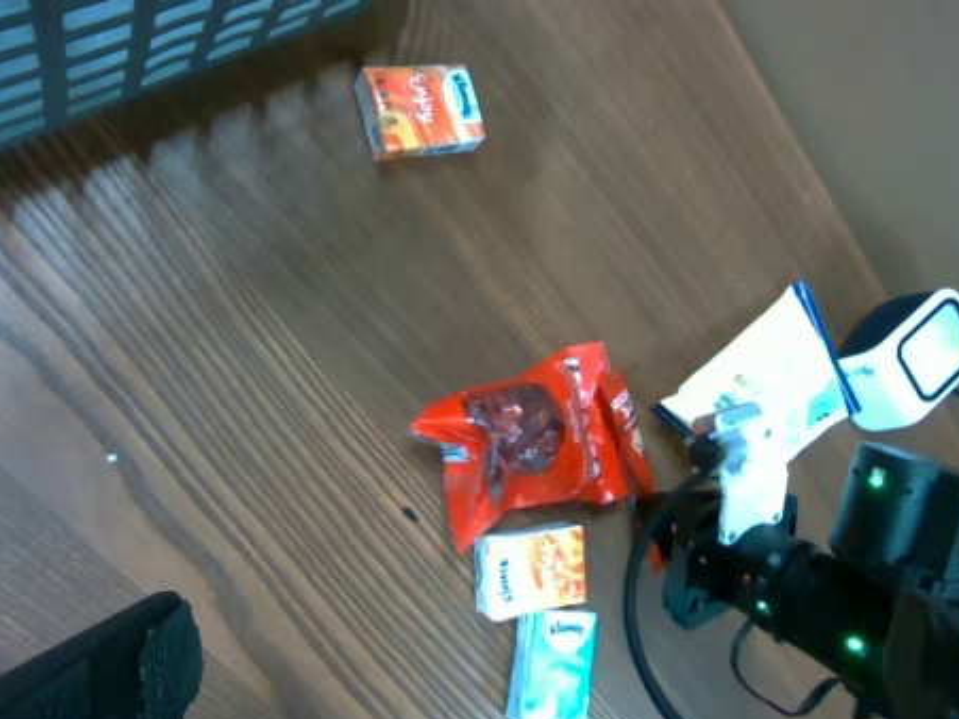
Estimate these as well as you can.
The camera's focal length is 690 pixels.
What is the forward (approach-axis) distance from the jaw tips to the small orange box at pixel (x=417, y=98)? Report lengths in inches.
15.8 in
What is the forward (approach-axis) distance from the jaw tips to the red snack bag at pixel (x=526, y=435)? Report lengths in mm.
303 mm
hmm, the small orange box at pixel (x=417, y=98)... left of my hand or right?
Left
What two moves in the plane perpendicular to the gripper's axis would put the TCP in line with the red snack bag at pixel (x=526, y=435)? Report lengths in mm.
Left by 10 mm, down by 146 mm
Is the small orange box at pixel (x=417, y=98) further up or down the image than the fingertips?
Up
